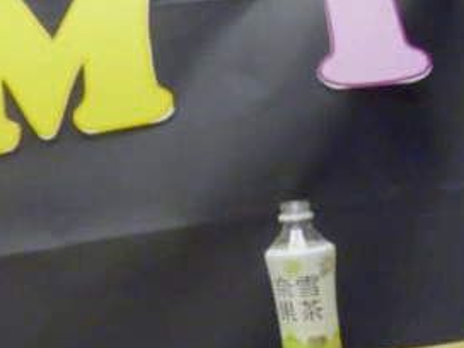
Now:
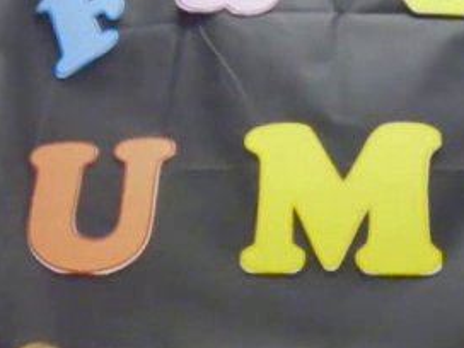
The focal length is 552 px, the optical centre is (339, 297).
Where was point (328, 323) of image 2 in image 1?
[57, 199]
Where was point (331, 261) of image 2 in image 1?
[48, 129]
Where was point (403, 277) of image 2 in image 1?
[130, 129]
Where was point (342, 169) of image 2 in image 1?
[51, 28]
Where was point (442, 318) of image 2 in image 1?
[182, 168]
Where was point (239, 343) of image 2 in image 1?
out of view
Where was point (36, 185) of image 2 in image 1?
out of view
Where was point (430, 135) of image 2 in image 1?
out of view
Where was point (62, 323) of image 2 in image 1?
out of view
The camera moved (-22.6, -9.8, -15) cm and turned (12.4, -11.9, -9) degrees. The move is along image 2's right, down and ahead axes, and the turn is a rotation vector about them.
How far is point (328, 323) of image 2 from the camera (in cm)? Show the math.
Match in image 1: (57, 199)
Lens distortion: too large to triangulate
Estimated depth ≈ 94.0 cm
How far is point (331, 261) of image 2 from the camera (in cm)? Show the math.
Match in image 1: (48, 129)
Lens distortion: too large to triangulate
Estimated depth ≈ 95.3 cm
